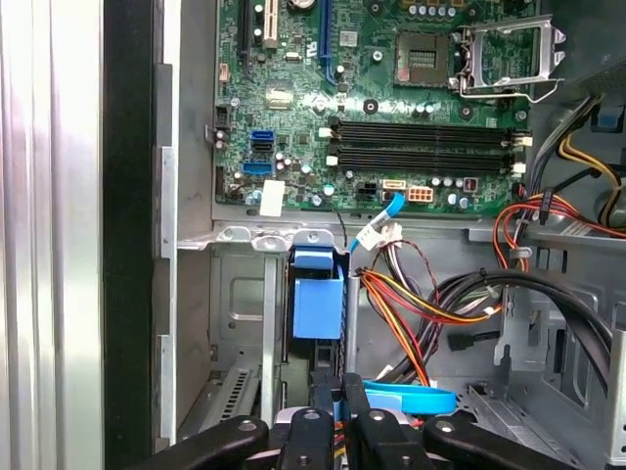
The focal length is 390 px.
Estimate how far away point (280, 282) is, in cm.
17.6
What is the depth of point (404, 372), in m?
0.26
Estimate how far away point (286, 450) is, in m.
0.09
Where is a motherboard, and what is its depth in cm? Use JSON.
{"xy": [342, 107], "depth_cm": 29.7}
